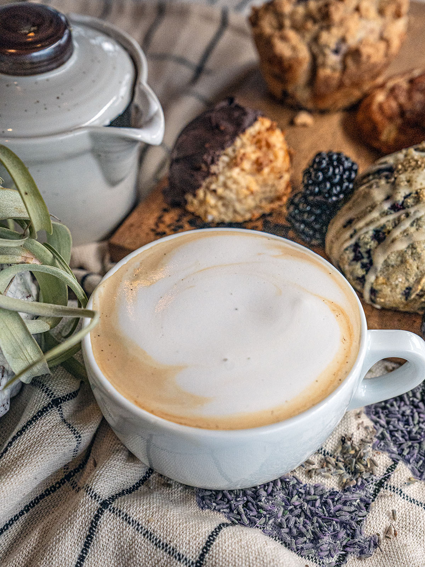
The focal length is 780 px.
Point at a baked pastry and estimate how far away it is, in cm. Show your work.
Location: (229, 166)
Edge pixels: (164, 190), (285, 144)
Size in the image = √((285 - 164)² + (190 - 144)²) = 129 px
Real size ≈ 6.6 cm
Distance from the camera = focal length × real size / size in the image = 780 × 6.6 / 129 = 39.9 cm
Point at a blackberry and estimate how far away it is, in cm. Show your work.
Location: (330, 177)
Edge pixels: (303, 189), (356, 164)
Size in the image = √((356 - 303)² + (189 - 164)²) = 59 px
Real size ≈ 2.8 cm
Distance from the camera = focal length × real size / size in the image = 780 × 2.8 / 59 = 37.0 cm
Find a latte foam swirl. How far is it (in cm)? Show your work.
Location: (225, 330)
Edge pixels: (96, 330), (358, 330)
Size in the image = 358 - 96 = 262 px
Real size ≈ 9.4 cm
Distance from the camera = focal length × real size / size in the image = 780 × 9.4 / 262 = 28.0 cm
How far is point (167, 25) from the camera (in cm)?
51.9
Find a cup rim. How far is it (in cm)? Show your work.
Location: (242, 431)
Edge pixels: (85, 358), (364, 349)
Size in the image = √((364 - 85)² + (358 - 349)²) = 279 px
Real size ≈ 9.5 cm
Distance from the camera = focal length × real size / size in the image = 780 × 9.5 / 279 = 26.6 cm
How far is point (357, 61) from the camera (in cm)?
43.8
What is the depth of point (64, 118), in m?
0.343
